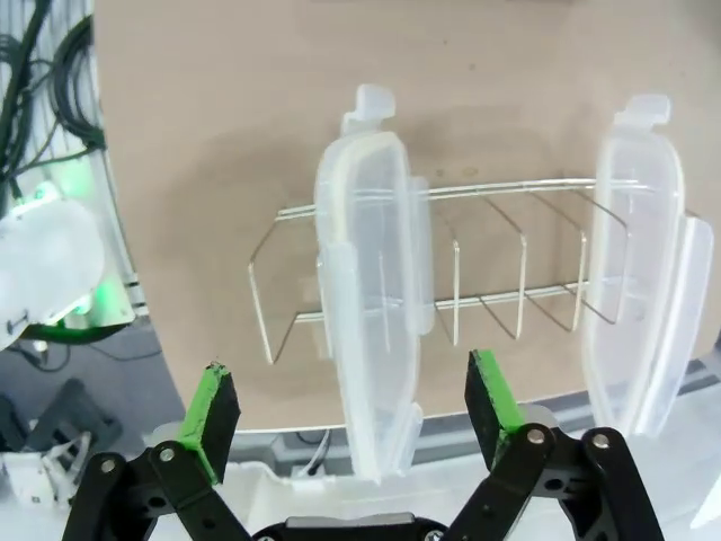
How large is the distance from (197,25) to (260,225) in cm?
16.7

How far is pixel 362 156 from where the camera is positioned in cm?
16.7

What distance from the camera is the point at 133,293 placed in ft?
1.574

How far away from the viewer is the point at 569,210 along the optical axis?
11.78 inches

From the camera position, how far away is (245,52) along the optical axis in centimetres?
26.0

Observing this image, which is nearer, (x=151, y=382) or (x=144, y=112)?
(x=144, y=112)

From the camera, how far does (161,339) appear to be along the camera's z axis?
34.8cm

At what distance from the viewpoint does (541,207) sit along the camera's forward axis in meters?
0.299

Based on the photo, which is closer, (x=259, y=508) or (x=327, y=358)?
(x=327, y=358)

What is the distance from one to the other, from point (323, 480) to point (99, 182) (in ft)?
4.484

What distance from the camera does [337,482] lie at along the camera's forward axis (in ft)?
4.825

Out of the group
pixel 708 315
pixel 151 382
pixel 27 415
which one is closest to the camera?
pixel 708 315

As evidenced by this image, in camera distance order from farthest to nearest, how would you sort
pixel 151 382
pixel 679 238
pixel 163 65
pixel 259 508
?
pixel 151 382 → pixel 259 508 → pixel 163 65 → pixel 679 238

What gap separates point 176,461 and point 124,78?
306mm

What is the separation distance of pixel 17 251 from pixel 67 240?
8.5 cm

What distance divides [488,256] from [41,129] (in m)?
0.569

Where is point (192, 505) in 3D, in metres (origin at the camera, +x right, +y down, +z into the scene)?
(-0.037, 0.049, 0.075)

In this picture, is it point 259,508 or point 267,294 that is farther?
point 259,508

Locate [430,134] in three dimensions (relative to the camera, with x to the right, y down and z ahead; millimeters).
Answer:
(51, -105, 282)

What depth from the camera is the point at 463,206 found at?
30.1cm

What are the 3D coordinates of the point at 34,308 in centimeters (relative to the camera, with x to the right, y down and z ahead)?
(-34.8, 3.0, 34.0)

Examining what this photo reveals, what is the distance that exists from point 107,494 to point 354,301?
11.3 cm

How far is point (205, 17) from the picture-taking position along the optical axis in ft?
0.815
